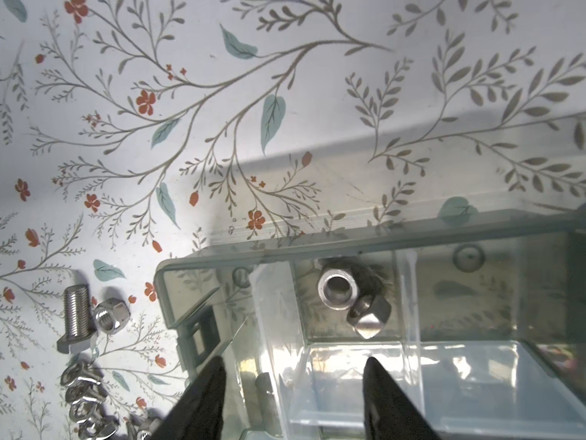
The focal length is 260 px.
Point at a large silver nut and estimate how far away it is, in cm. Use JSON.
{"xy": [112, 311], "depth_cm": 20.8}
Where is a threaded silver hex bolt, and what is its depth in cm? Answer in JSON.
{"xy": [79, 338], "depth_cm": 21.6}
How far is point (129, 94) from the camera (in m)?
0.179
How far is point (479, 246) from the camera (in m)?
0.143
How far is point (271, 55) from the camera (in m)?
0.151
